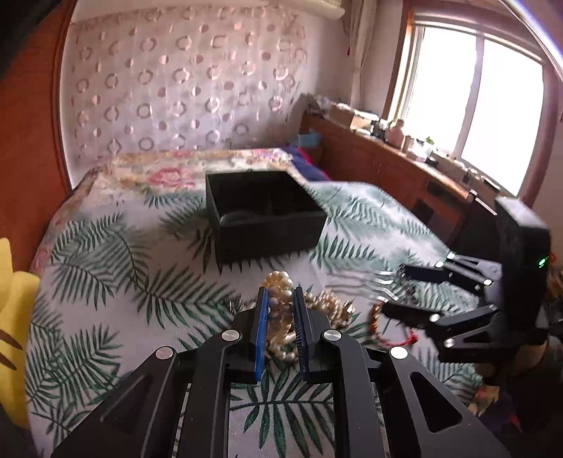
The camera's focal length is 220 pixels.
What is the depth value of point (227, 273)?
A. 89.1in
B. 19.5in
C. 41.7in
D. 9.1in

D

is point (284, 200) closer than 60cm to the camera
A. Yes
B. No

A

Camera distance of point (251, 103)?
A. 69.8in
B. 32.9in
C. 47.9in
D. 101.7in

A

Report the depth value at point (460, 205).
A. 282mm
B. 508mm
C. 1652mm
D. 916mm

D

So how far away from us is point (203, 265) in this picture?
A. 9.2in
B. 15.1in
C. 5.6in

A

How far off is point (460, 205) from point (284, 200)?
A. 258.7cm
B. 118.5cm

B

